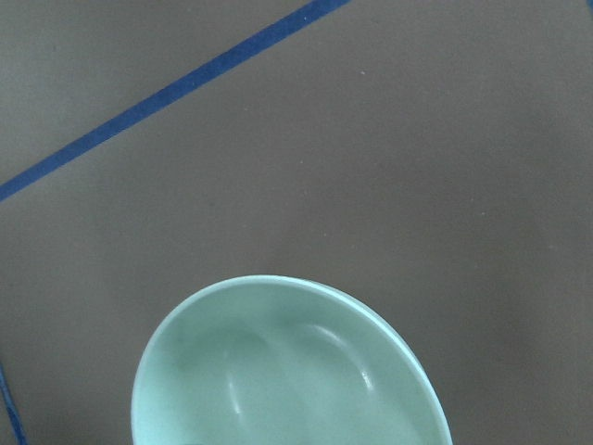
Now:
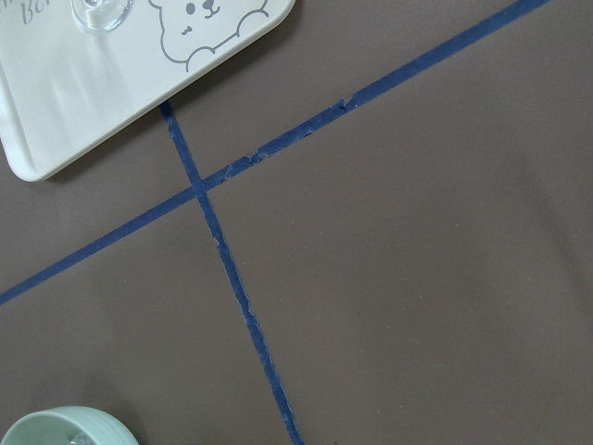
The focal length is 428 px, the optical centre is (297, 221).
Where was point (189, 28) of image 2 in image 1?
out of view
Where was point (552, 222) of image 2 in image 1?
out of view
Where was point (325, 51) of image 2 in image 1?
out of view
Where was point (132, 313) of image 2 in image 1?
[377, 129]
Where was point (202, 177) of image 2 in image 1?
out of view
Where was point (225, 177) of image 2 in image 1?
out of view
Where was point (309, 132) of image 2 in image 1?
out of view
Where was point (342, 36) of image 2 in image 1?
out of view
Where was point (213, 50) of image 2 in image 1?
out of view
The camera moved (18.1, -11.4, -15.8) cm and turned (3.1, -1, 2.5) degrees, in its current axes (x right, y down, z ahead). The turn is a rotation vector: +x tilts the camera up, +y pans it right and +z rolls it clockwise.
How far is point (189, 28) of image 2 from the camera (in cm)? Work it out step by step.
Same point in image 1: out of view, so can't triangulate
Estimated depth: about 34.1 cm
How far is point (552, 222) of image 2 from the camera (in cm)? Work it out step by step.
Same point in image 1: out of view, so can't triangulate
Estimated depth: about 25.7 cm
